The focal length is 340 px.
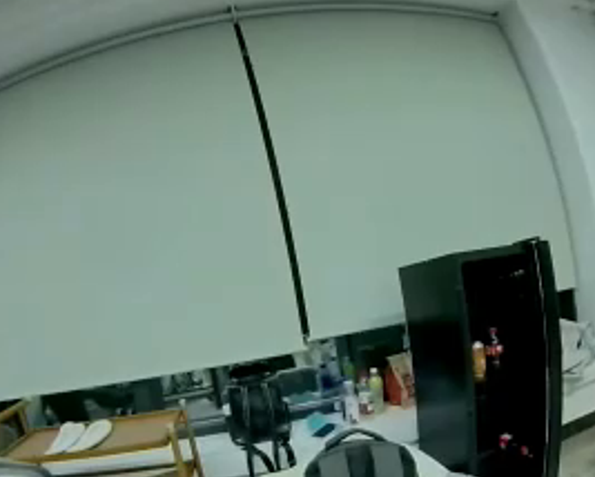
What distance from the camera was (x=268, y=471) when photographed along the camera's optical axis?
117.7 centimetres

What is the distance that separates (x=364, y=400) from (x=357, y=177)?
41.61 inches

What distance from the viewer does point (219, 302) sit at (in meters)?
1.482

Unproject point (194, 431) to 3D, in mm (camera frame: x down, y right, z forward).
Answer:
(956, -491, 1430)

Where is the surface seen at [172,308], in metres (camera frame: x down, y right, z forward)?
(0.307, -0.565, 1.434)

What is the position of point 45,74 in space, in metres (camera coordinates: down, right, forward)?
(-1.022, -1.329, 1.562)

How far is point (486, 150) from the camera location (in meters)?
1.917

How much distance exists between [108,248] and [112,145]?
1.726 ft

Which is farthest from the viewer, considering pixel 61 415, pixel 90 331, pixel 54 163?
pixel 61 415

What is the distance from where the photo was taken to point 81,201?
145.4 centimetres

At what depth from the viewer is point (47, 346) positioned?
4.192 ft

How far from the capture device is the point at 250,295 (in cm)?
151.5

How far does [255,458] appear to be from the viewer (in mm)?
1187

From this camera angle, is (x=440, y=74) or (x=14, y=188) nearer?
(x=14, y=188)

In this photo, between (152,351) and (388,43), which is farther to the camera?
(388,43)

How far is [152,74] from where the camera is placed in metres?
1.655

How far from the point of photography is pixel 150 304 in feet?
4.654

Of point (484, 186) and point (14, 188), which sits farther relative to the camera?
point (484, 186)

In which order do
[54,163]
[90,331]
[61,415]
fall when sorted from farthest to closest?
[61,415], [54,163], [90,331]

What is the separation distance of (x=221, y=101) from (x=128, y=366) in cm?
138.9

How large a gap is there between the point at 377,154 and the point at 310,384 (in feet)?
4.401

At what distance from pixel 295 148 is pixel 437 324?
1032mm

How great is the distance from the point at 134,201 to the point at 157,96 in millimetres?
571
